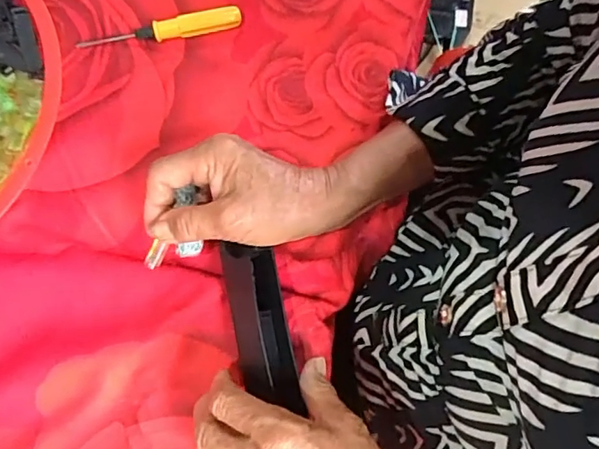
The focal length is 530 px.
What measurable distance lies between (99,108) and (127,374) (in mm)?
190

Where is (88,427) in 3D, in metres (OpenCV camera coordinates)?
(-0.136, 0.130, 0.339)

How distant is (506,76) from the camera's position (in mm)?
334

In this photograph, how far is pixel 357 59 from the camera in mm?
415

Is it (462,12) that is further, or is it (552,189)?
(462,12)

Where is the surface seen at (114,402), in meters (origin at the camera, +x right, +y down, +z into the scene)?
(-0.120, 0.115, 0.341)

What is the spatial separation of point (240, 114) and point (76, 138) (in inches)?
4.70

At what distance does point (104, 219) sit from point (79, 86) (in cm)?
10.4

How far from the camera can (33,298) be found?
13.60 inches

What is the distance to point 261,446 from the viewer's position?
0.868ft

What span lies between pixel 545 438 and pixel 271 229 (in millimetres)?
170

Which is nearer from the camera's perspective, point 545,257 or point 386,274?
point 545,257

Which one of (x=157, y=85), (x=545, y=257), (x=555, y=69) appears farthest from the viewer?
(x=157, y=85)

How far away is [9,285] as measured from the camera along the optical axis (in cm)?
34.8

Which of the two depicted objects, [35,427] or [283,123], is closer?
[35,427]

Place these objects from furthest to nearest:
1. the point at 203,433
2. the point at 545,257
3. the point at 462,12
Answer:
the point at 462,12 → the point at 203,433 → the point at 545,257

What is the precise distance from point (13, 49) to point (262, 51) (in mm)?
175

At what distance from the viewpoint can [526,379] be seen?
239mm

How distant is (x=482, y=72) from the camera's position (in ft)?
1.109

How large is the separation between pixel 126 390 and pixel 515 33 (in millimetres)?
341

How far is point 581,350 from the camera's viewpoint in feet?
0.692

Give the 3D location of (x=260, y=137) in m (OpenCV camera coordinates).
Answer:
(-0.029, -0.065, 0.391)

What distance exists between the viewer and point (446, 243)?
37.4cm
